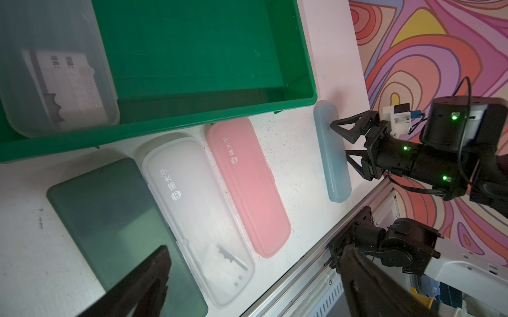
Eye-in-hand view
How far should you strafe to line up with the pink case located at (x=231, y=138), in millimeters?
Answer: left 33 mm
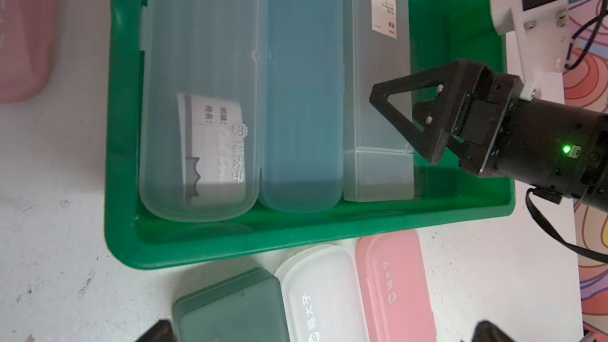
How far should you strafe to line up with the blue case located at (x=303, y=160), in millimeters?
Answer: left 14 mm
